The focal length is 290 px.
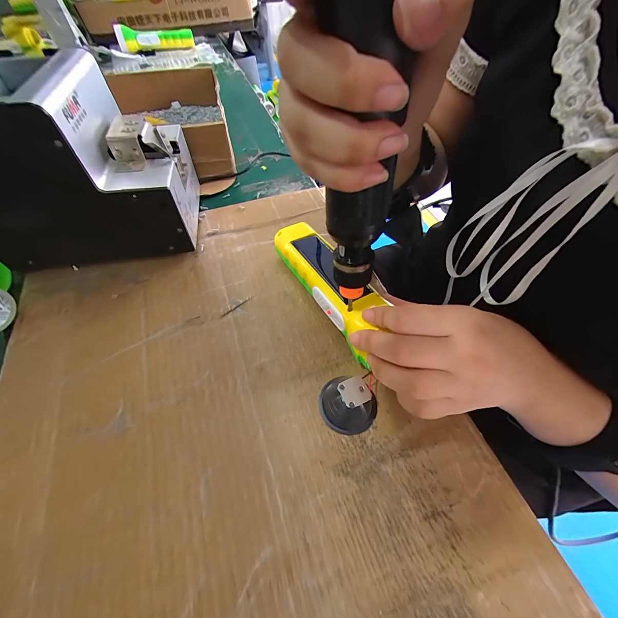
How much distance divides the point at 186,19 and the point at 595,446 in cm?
110.4

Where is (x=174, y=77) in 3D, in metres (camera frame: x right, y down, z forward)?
(-0.199, -0.343, 0.428)

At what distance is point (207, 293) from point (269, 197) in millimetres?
165

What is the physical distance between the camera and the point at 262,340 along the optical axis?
25.8cm

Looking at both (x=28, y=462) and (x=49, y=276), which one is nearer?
(x=28, y=462)

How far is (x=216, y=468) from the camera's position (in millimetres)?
199

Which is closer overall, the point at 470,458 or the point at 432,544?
the point at 432,544

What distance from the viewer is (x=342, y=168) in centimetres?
12.9

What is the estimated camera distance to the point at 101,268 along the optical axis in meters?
0.301

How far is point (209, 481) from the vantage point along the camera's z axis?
0.194m

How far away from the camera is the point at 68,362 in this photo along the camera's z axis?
0.241 meters

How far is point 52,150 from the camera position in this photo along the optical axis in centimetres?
21.3

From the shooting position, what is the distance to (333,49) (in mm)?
103

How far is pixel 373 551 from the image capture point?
175 millimetres

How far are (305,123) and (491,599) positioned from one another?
0.870ft

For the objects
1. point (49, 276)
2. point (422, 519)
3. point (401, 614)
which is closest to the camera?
point (401, 614)

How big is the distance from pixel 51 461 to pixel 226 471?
4.79 inches

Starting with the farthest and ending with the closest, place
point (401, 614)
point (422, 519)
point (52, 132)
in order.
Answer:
point (52, 132), point (422, 519), point (401, 614)

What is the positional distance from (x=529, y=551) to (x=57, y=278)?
1.453ft

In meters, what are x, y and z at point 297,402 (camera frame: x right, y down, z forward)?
(-0.009, 0.073, 0.225)

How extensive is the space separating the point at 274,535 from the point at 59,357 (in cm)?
22.2

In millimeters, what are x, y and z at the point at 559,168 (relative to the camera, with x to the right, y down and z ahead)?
(145, -81, 167)

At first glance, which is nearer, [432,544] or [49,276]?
[432,544]
